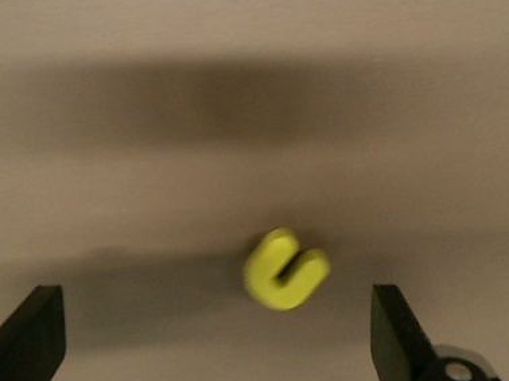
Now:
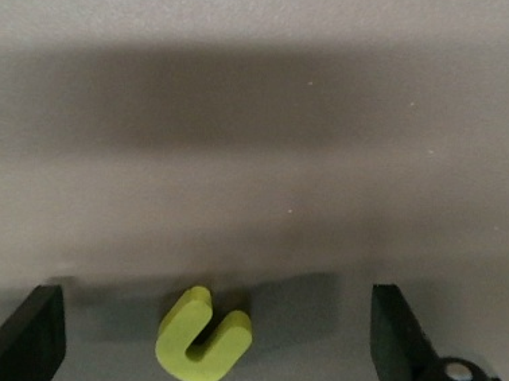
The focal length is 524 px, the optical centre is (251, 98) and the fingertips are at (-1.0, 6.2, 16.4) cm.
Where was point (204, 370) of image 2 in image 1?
[287, 296]
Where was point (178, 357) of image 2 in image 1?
[266, 284]
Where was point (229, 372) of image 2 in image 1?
[304, 301]
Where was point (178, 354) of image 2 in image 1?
[266, 281]
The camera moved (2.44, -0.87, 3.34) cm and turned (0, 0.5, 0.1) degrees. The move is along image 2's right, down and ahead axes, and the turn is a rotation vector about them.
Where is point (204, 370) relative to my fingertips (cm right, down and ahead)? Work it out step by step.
Same point in image 1: (287, 296)
Lens distortion: small
Without the rotation = (287, 296) rotated by (0, -0.5, -0.1) degrees = (283, 296)
Disparity in x = 283 - 204 = 79 px
Pixels from centre = 283 - 251 = 32 px
Depth = (focal length * move right - pixels from centre * move ahead) / disparity = (524 * 2.44 - 32 * 3.34) / 79 = (1278.56 - 106.88) / 79 = 1171.68 / 79 = 14.8 cm
Right of the camera = (x - centre x) * depth / focal length = (204 - 251) * 14.8 / 524 = -1.3 cm
Down from the camera = (y - centre y) * depth / focal length = (370 - 98) * 14.8 / 524 = 7.7 cm
From the fingertips = (right, down, depth) - fingertips = (-1.3, 7.7, 14.8) - (-1.0, 6.2, 16.4) = (-0.3, 1.5, -1.6) cm
Between the fingers? maybe
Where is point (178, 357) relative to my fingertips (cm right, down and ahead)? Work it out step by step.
Same point in image 1: (266, 284)
Lens distortion: small
Without the rotation = (266, 284) rotated by (0, -0.5, -0.1) degrees = (262, 284)
Disparity in x = 262 - 178 = 84 px
Pixels from centre = 262 - 251 = 11 px
Depth = (focal length * move right - pixels from centre * move ahead) / disparity = (524 * 2.44 - 11 * 3.34) / 84 = (1278.56 - 36.74) / 84 = 1241.82 / 84 = 14.8 cm
Right of the camera = (x - centre x) * depth / focal length = (178 - 251) * 14.8 / 524 = -2.1 cm
Down from the camera = (y - centre y) * depth / focal length = (357 - 98) * 14.8 / 524 = 7.3 cm
From the fingertips = (right, down, depth) - fingertips = (-2.1, 7.3, 14.8) - (-1.0, 6.2, 16.4) = (-1.1, 1.1, -1.6) cm
Between the fingers? yes
